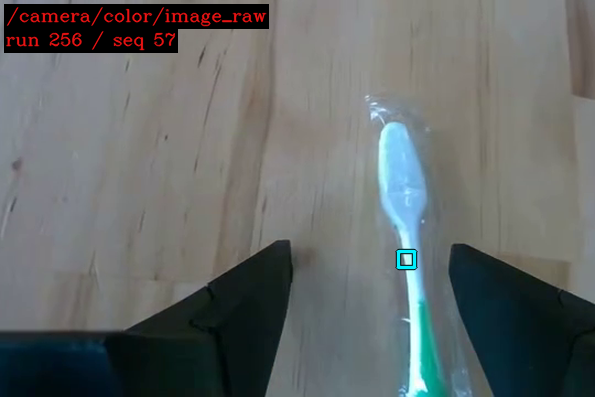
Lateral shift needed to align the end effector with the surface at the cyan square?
right: 1.2 centimeters
